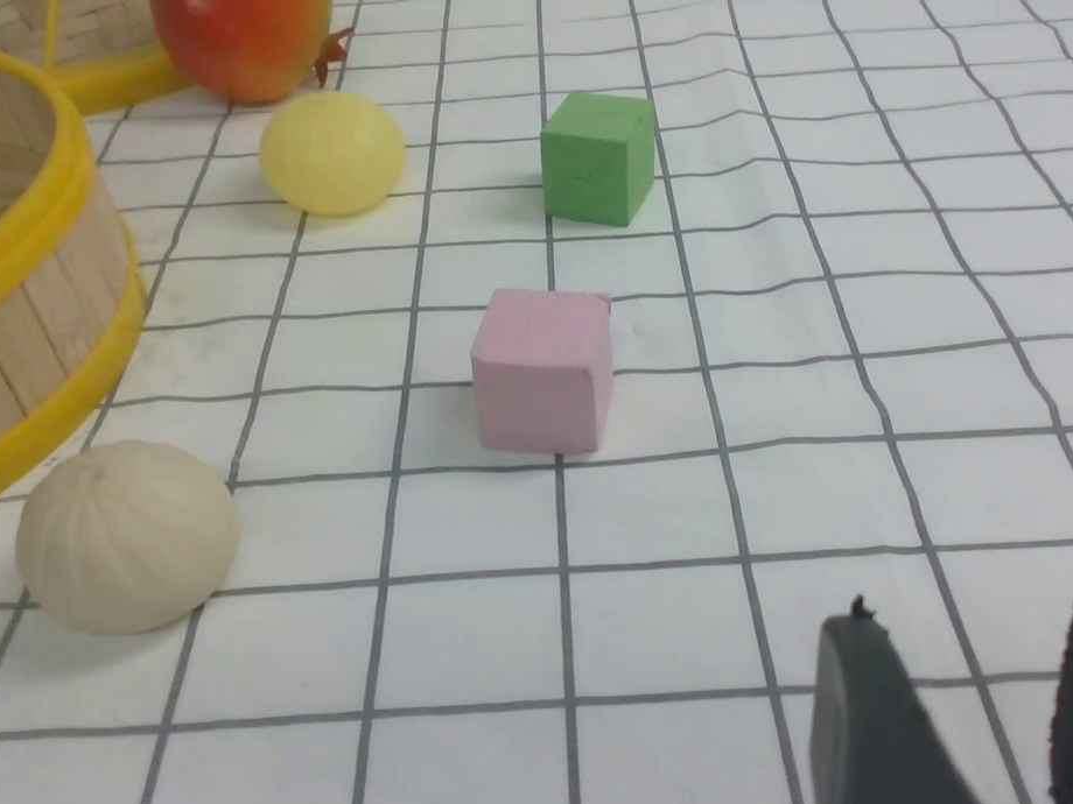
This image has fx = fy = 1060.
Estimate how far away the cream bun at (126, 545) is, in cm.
26.1
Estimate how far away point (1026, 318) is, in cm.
33.8
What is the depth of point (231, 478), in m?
0.312
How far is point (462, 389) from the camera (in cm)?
33.4
